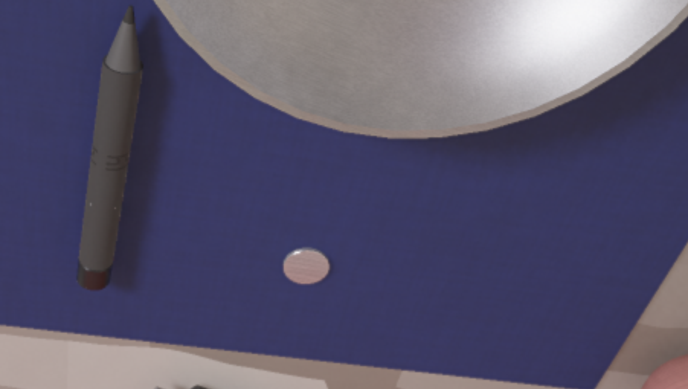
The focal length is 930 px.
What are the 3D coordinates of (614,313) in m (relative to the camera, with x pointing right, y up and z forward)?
(0.117, -0.052, 0.413)

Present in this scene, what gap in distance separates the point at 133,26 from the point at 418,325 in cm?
18.7

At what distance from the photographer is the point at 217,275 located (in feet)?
1.259

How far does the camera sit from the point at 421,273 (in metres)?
0.391

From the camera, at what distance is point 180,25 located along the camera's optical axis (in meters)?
0.269

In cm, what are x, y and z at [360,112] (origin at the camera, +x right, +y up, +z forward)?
(0.5, 2.6, 29.8)

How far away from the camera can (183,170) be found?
13.71 inches

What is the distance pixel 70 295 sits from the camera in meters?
0.385

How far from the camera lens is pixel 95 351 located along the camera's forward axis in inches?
16.18

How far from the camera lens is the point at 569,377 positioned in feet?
1.441

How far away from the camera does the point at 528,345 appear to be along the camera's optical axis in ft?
1.389
